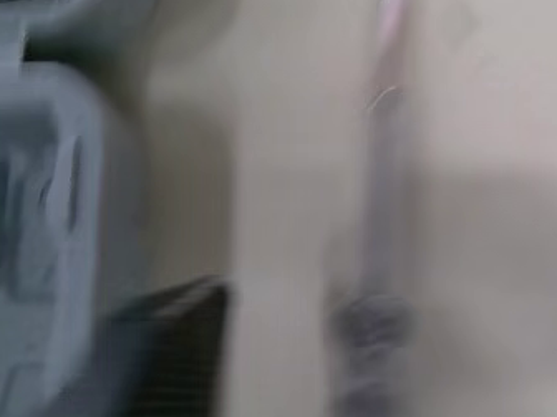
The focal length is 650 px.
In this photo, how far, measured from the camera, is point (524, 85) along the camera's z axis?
115 mm

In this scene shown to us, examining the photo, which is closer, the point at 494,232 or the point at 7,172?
the point at 494,232

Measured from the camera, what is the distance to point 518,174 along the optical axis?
113mm

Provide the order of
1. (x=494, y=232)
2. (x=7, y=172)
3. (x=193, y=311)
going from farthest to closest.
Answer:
(x=7, y=172)
(x=494, y=232)
(x=193, y=311)

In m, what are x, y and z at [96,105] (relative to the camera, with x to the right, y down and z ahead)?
(-0.032, -0.018, 0.124)

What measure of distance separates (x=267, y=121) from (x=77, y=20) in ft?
0.129

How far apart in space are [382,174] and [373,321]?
0.027 m

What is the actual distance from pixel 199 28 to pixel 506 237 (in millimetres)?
75

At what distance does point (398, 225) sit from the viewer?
11.8cm

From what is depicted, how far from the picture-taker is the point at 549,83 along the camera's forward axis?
0.374 ft

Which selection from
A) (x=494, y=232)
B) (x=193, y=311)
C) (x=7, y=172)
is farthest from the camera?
(x=7, y=172)

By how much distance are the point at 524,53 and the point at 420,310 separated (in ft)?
0.168

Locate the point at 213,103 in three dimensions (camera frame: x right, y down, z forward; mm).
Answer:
(-13, -21, 135)

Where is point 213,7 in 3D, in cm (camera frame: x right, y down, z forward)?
(-1.3, -4.1, 13.8)

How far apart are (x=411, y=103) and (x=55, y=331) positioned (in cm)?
7.5

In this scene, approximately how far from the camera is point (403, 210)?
11.8cm

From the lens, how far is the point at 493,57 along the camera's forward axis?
11.8 centimetres

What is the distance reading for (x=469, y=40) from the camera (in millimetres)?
120

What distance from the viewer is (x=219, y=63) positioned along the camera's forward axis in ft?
0.445

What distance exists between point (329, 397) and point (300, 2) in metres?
0.077

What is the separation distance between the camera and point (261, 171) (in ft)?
0.422

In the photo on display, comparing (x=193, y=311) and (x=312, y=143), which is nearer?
(x=193, y=311)
